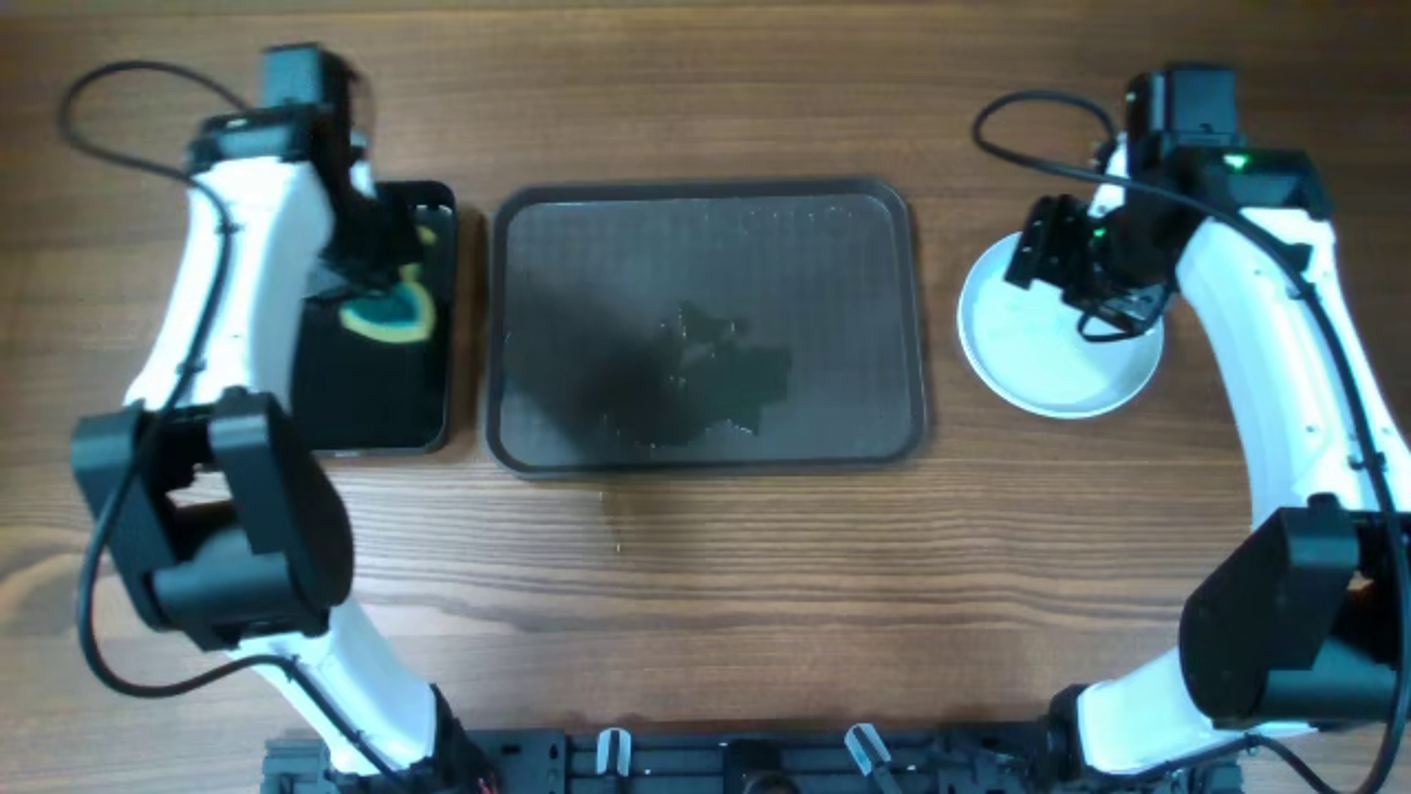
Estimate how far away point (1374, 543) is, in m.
0.45
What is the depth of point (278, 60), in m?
0.66
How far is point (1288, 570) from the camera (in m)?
0.42
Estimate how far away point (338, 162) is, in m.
0.62
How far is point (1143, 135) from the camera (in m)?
0.64
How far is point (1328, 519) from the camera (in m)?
0.42
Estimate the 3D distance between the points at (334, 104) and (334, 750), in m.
0.43
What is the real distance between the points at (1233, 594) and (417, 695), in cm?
49.6
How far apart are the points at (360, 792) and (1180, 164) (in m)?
0.65
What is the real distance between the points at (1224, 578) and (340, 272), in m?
0.61
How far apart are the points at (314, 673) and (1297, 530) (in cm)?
49.5
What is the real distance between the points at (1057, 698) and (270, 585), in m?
0.54
